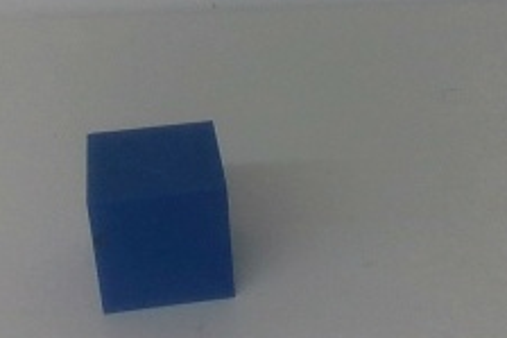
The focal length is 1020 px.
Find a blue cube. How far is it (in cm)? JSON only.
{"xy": [157, 169], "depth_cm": 37.2}
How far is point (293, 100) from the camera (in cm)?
53.3
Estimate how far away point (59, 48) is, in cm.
60.7
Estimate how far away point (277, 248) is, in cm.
41.5
